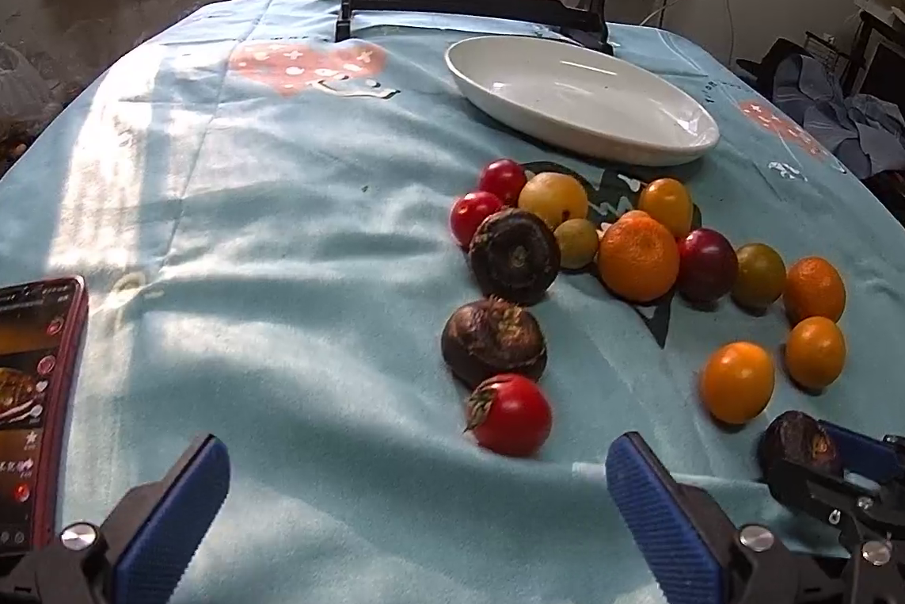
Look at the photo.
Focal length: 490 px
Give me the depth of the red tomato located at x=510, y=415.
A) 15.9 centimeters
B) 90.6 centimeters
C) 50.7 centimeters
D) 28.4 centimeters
A)
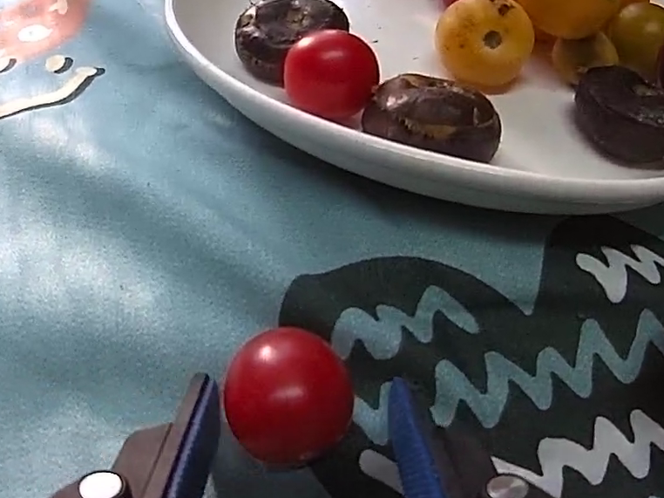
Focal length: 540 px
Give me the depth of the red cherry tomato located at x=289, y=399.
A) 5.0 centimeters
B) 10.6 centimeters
B)
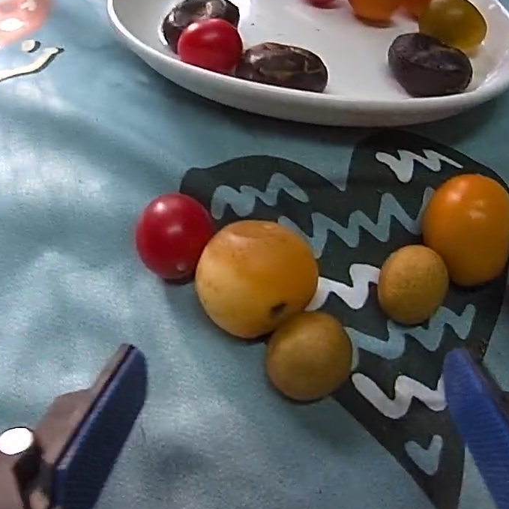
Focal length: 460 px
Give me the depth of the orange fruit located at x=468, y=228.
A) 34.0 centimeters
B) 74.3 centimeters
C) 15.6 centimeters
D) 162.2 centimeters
C)
